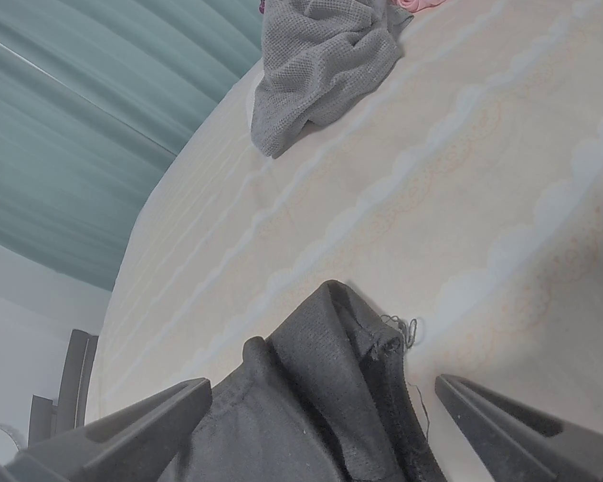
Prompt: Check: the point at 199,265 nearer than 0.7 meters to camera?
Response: Yes

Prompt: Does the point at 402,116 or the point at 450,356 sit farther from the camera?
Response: The point at 402,116

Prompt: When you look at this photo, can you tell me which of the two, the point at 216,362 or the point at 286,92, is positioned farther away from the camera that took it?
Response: The point at 286,92

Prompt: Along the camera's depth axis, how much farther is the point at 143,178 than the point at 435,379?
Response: 1.373 meters

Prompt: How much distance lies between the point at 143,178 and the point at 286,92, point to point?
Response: 1.607 meters

